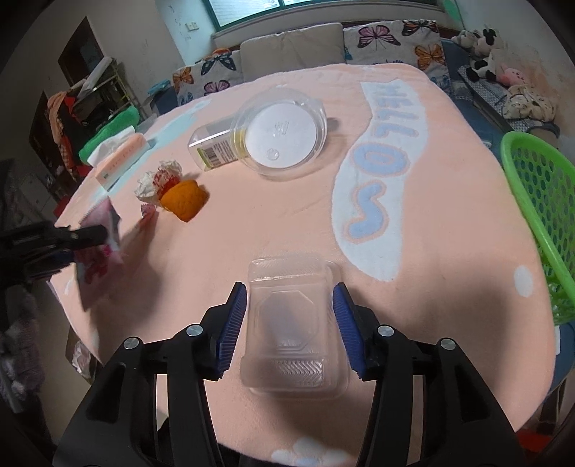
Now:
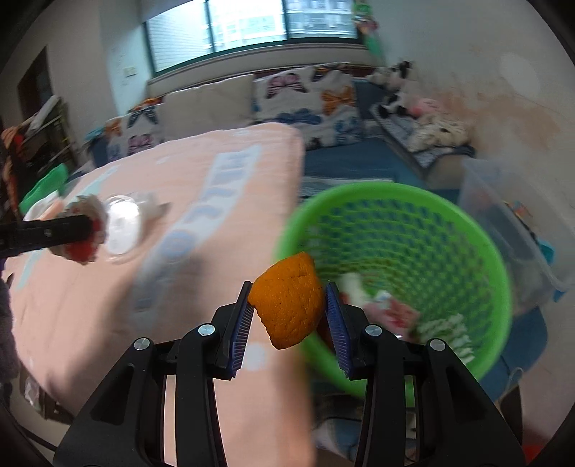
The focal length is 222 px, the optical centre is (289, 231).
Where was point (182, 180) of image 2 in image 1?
[333, 100]
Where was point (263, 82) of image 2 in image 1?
[353, 31]
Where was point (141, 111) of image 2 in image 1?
[214, 58]
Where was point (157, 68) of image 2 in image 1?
[220, 23]
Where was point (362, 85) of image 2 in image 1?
[448, 45]
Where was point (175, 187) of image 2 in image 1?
[329, 105]
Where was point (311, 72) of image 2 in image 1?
[401, 26]
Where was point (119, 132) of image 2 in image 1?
[190, 80]
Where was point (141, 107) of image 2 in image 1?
[211, 56]
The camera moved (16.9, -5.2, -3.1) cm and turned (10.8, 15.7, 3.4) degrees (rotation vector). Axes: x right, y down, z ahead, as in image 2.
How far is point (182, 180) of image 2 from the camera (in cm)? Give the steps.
Same point in image 1: (333, 100)
Lens distortion: too large to triangulate
Depth ≈ 37.2 cm
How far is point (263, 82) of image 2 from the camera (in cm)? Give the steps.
Same point in image 1: (353, 31)
Lens distortion: too large to triangulate
Depth ≈ 98.5 cm
